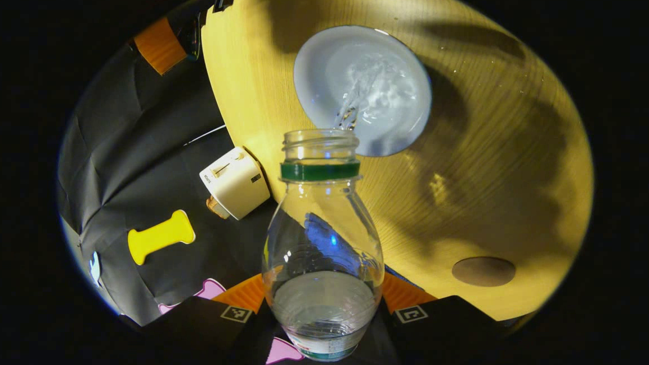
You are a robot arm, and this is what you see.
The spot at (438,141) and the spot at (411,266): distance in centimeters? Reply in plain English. The distance is about 27.0 centimetres.
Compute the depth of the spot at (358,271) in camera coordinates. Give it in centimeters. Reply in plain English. Somewhere near 7.1 centimetres.
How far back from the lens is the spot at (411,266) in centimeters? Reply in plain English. The depth is 26.6 centimetres.
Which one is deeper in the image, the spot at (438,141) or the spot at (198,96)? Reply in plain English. The spot at (198,96) sits farther back.
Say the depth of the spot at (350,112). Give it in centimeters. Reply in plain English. About 9.6 centimetres.
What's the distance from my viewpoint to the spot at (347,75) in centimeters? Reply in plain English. 8.3 centimetres.
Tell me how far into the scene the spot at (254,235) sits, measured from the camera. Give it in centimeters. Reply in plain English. Maybe 47.6 centimetres.
